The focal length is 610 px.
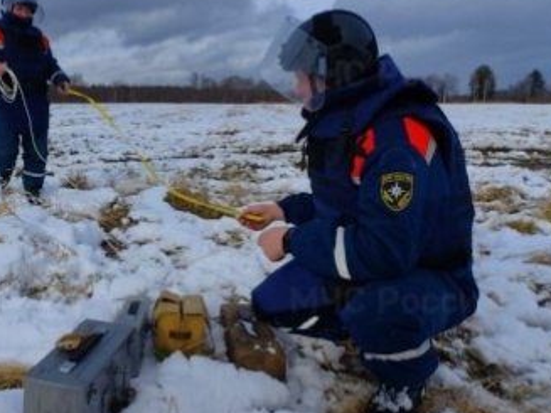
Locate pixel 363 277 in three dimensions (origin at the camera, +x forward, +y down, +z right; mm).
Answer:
(2560, 287, 345)

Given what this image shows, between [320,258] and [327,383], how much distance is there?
2.34 feet

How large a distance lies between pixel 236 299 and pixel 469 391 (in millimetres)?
1385

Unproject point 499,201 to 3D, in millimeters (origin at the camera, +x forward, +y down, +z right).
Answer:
(6924, -62, 2370)

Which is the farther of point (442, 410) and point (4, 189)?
point (4, 189)

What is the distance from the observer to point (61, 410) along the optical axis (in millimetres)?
1988

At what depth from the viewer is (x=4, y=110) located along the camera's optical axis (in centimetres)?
616

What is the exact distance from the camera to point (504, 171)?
30.8 ft

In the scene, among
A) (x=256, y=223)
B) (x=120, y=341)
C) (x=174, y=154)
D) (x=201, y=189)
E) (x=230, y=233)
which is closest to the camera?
(x=120, y=341)

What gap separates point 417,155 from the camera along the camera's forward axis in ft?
8.09

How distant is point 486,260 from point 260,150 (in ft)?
25.2

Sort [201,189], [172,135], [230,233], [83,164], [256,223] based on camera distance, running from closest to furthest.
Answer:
[256,223], [230,233], [201,189], [83,164], [172,135]

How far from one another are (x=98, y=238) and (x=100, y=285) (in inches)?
41.0

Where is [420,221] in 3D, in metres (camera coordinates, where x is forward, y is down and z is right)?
(2.50, 0.06, 0.56)

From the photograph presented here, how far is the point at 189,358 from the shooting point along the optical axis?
2812 millimetres

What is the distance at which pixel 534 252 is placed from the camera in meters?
5.07

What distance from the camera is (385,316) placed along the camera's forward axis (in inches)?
104

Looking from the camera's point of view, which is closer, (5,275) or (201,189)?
(5,275)

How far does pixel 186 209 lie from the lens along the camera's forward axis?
5.83m

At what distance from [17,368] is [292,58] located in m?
1.85

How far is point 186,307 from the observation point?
293 centimetres

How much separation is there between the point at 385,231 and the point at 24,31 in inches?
212

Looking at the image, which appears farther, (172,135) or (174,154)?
(172,135)
